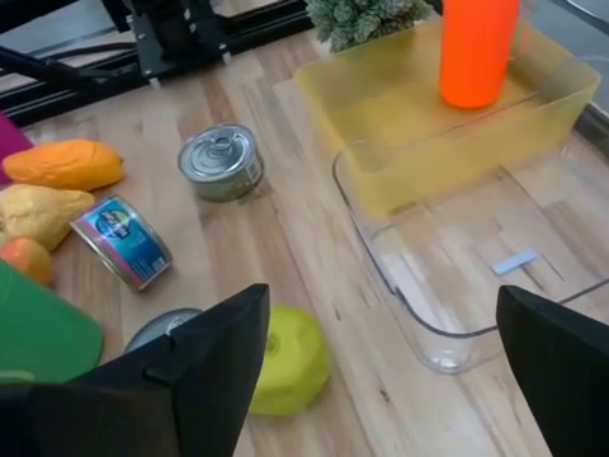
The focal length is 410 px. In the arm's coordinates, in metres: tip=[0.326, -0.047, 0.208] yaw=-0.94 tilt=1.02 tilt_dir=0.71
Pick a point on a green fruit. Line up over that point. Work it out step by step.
Green fruit: pixel (296, 372)
Going straight down, the gripper lands at: (402, 453)
Offset right in the picture ≈ -0.063 m
Offset up in the picture ≈ 0.037 m
Picture right, in the arm's axes = (cos(yaw), sin(yaw)) = (cos(-0.94), sin(-0.94)) = (0.590, -0.808)
Picture up, in the arm's axes = (-sin(yaw), cos(yaw)) = (0.808, 0.590)
Move = offset right × picture right + offset up × picture up = -0.063 × (0.590, -0.808) + 0.037 × (0.808, 0.590) = (-0.007, 0.073) m
New position = tip + move = (0.326, -0.047) + (-0.007, 0.073) = (0.319, 0.026) m
Length of the move = √((-0.007)² + 0.073²) = 0.073 m
Lined up to begin with (within 0.02 m)? 0.073 ≥ 0.02, so no
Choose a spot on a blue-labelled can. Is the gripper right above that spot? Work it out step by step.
Blue-labelled can: pixel (121, 236)
Going straight down, the gripper lands at: (402, 453)
Offset right in the picture ≈ -0.215 m
Offset up in the picture ≈ 0.147 m
Picture right, in the arm's axes = (cos(yaw), sin(yaw)) = (cos(-0.94), sin(-0.94)) = (0.590, -0.808)
Picture up, in the arm's axes = (-sin(yaw), cos(yaw)) = (0.808, 0.590)
Move = offset right × picture right + offset up × picture up = -0.215 × (0.590, -0.808) + 0.147 × (0.808, 0.590) = (-0.008, 0.260) m
New position = tip + move = (0.326, -0.047) + (-0.008, 0.260) = (0.318, 0.213) m
Length of the move = √((-0.008)² + 0.260²) = 0.260 m
Lined up (within 0.02 m)? 0.260 ≥ 0.02, so no
